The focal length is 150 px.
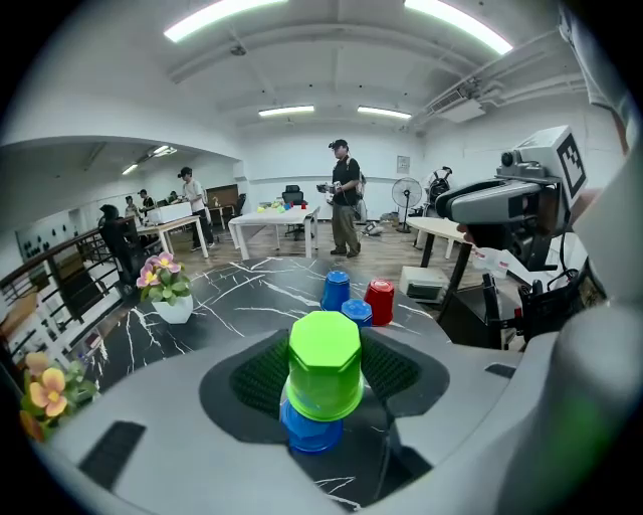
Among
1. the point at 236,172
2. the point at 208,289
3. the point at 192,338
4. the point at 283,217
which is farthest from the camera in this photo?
the point at 236,172

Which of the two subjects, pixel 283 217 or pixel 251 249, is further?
pixel 251 249

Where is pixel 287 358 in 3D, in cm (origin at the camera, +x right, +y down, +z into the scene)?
(-2.2, 6.5, 8.5)

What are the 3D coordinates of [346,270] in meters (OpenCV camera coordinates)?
(0.076, 0.046, 0.496)

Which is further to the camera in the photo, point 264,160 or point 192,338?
point 264,160

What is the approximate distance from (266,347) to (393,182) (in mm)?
4972

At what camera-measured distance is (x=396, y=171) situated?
3871mm

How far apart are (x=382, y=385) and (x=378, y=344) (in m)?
0.025

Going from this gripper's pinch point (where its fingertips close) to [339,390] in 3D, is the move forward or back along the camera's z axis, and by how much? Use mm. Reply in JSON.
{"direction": "back", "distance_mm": 32}

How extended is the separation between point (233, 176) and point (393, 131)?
15.773 feet

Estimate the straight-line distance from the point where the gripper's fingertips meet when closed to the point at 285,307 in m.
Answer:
0.250

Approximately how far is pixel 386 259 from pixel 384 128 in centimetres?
387.1

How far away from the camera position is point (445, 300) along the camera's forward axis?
1.190 metres

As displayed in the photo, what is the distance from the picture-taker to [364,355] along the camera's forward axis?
0.081 m

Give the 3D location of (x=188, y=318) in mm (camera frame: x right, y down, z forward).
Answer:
(-311, 144, 268)

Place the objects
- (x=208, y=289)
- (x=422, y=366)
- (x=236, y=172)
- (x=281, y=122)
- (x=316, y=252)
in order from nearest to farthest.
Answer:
(x=422, y=366) < (x=208, y=289) < (x=316, y=252) < (x=281, y=122) < (x=236, y=172)

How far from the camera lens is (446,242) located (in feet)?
9.849

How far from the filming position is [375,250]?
2.616 metres

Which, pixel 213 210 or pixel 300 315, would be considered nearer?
pixel 300 315

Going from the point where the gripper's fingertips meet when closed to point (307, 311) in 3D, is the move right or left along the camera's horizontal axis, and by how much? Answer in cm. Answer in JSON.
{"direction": "left", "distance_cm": 4.1}

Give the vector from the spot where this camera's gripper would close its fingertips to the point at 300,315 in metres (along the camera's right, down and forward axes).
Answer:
(-0.055, 0.073, 0.201)

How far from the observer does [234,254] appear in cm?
237.0

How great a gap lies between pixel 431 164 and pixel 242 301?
5205 millimetres

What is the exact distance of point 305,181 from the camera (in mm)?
4021

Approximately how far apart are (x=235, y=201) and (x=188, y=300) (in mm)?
4751

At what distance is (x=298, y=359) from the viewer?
80mm

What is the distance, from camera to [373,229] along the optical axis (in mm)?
3390
